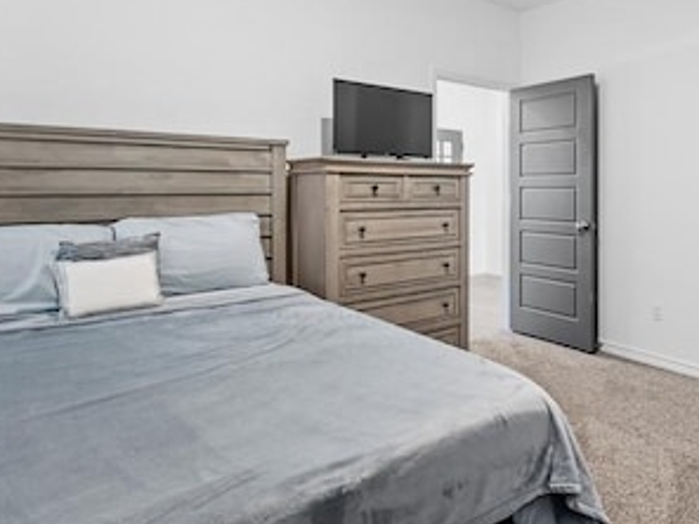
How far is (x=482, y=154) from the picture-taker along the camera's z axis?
7607 millimetres

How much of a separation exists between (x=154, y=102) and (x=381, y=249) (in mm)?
1395

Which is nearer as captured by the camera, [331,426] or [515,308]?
[331,426]

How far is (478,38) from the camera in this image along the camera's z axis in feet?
13.5

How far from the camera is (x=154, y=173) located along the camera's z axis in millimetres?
2868

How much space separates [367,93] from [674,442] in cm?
252

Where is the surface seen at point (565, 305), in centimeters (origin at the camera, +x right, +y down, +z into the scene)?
(167, 32, 407)

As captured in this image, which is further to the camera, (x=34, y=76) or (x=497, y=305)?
(x=497, y=305)

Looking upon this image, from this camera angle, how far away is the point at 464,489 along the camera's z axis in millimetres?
1166

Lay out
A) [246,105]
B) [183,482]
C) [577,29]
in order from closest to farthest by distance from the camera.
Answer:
[183,482]
[246,105]
[577,29]

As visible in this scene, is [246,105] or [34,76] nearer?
[34,76]

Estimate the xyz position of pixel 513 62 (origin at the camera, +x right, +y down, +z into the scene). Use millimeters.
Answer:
(1401, -1691, 4337)

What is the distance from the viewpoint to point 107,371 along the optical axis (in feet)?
5.40

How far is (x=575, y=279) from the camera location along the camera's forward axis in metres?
3.97

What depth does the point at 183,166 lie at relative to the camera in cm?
292

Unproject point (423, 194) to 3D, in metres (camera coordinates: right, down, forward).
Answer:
(0.48, -0.42, 3.29)

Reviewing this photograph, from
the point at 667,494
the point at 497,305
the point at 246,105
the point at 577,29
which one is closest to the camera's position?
the point at 667,494

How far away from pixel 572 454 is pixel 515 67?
12.5 feet

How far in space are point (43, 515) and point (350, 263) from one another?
7.09 ft

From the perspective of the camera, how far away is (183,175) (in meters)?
2.92

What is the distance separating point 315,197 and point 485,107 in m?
5.16

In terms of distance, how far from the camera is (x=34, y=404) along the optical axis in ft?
4.74

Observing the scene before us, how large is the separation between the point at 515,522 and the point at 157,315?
147 cm
